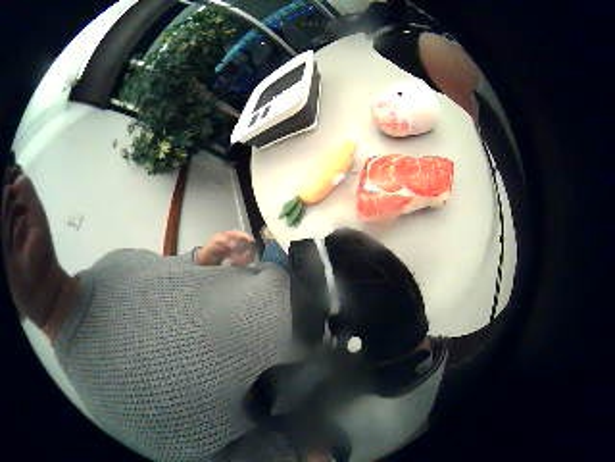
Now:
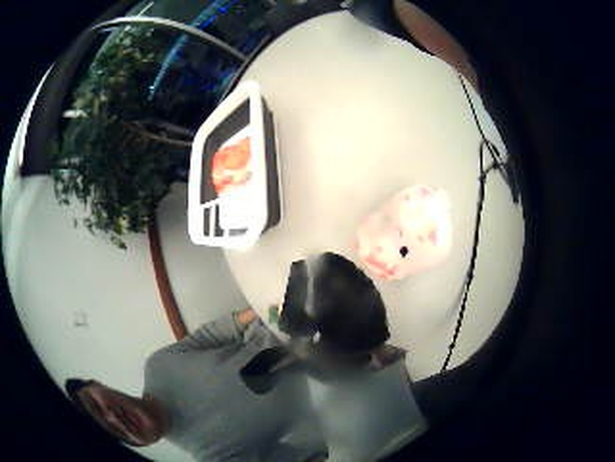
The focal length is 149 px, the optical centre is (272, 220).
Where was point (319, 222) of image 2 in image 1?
[347, 122]
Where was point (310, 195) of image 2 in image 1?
[341, 109]
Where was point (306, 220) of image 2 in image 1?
[337, 123]
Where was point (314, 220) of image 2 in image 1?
[343, 121]
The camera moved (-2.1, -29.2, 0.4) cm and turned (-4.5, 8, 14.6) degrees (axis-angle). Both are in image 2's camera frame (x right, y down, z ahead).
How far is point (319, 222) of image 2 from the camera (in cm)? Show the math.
Match in image 1: (347, 122)
Lens distortion: too large to triangulate
Depth by eye ≈ 28.1 cm
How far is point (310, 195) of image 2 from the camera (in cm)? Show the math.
Match in image 1: (341, 109)
Lens distortion: too large to triangulate
Depth by eye ≈ 29.2 cm
